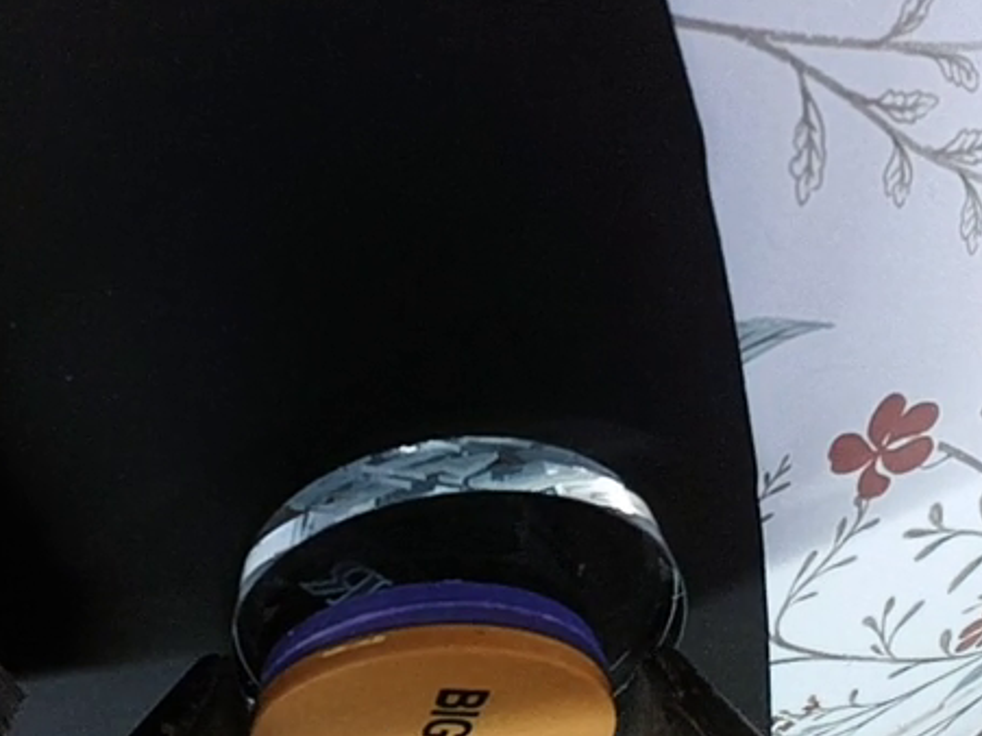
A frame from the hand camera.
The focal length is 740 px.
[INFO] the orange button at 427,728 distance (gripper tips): 1.5 cm
